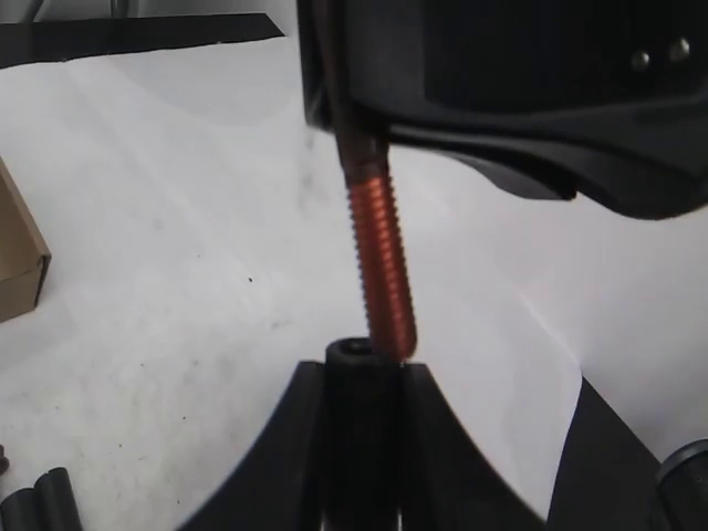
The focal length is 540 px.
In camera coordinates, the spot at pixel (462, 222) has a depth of 53 cm.
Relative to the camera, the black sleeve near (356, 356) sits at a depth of 10 cm.
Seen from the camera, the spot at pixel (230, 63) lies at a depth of 54 cm.
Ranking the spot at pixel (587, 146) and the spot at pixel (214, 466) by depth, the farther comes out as the spot at pixel (214, 466).
